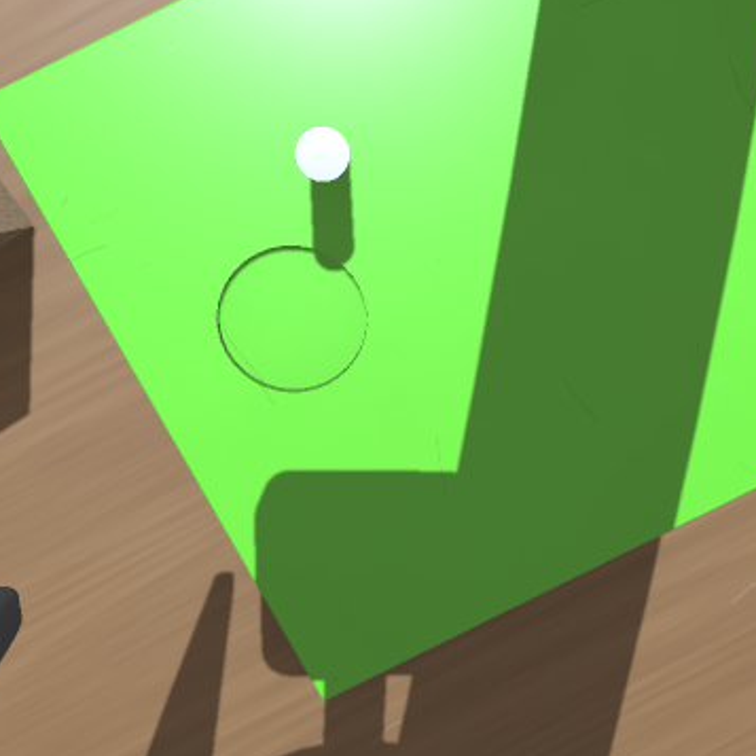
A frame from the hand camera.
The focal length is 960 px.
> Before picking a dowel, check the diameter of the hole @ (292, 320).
1.5 inches
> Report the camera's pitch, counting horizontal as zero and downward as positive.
77°
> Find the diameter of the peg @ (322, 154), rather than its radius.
0.4 inches
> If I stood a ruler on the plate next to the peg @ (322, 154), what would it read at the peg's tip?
2.3 inches
